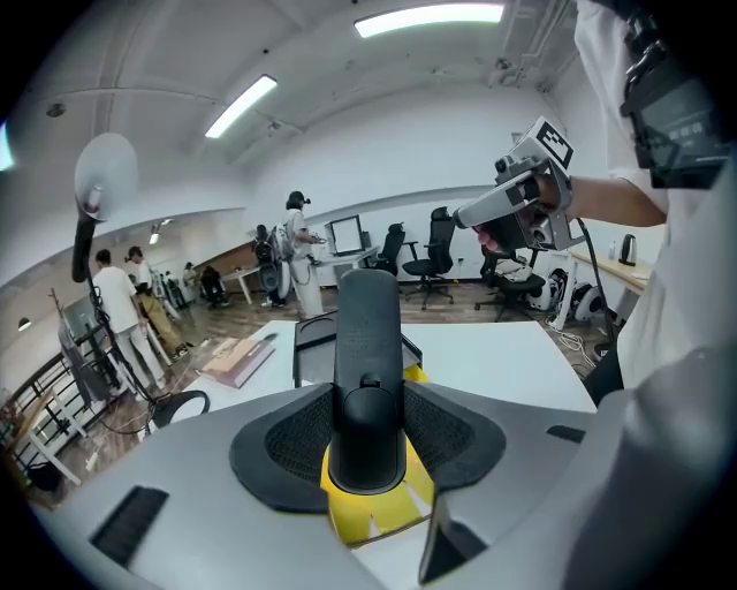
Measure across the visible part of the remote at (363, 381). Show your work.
Real size ≈ 4.1 cm
Edges: (332, 382), (403, 381)
Size in pixels = √((403 − 332)² + (382 − 381)²) = 71 px
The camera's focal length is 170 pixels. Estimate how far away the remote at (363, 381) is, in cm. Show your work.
Distance from the camera = focal length × real size ÷ size in pixels = 170 × 4.1 ÷ 71 = 9.8 cm
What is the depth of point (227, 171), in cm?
239.1
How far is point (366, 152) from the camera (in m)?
2.15
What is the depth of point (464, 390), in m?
0.25
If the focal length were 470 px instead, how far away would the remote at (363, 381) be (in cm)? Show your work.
Distance from the camera = focal length × real size ÷ size in pixels = 470 × 4.1 ÷ 71 = 27.1 cm
